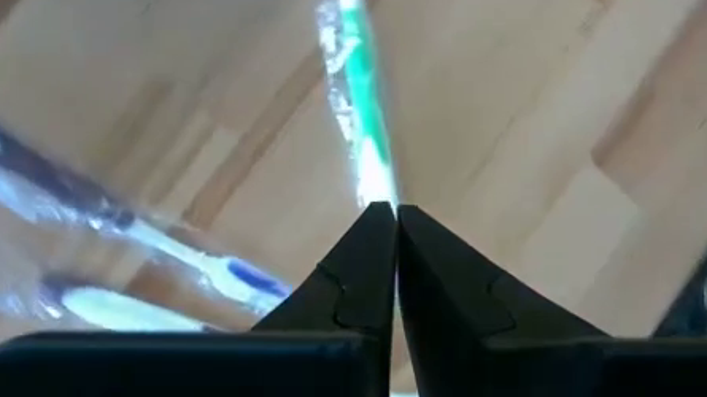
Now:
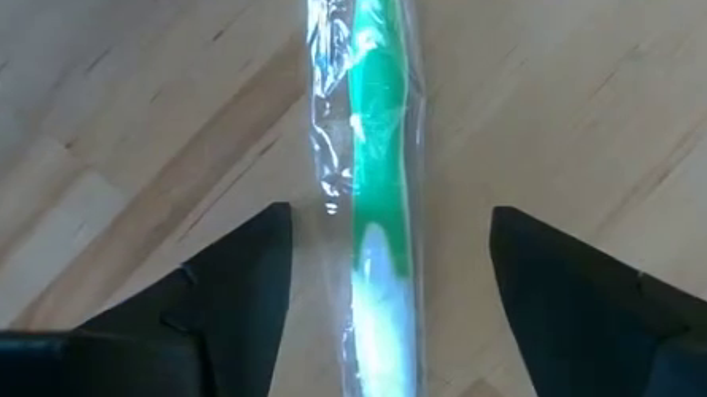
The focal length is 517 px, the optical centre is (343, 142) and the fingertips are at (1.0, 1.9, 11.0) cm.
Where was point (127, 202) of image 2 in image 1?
[239, 139]
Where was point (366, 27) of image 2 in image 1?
[351, 36]
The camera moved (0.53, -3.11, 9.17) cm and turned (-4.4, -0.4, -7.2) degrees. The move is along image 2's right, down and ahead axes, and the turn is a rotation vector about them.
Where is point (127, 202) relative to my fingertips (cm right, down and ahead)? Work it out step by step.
Same point in image 1: (239, 139)
Lens distortion: small
Without the rotation = (239, 139) rotated by (4.4, 0.4, 7.2) degrees = (246, 86)
Parallax in x = 246 - 127 = 119 px
Pixels from centre = 246 - 343 = -97 px
Depth = (focal length * move right - pixels from centre * move ahead) / parallax = (517 * 0.53 - (-97) * 9.17) / 119 = (274.01 - (-889.49)) / 119 = 1163.5 / 119 = 9.8 cm
Right of the camera = (x - centre x) * depth / focal length = (127 - 343) * 9.8 / 517 = -4.1 cm
Down from the camera = (y - centre y) * depth / focal length = (202 - 142) * 9.8 / 517 = 1.1 cm
From the fingertips = (right, down, depth) - fingertips = (-4.1, 1.1, 9.8) - (1.0, 1.9, 11.0) = (-5.1, -0.8, -1.2) cm
Between the fingers? no
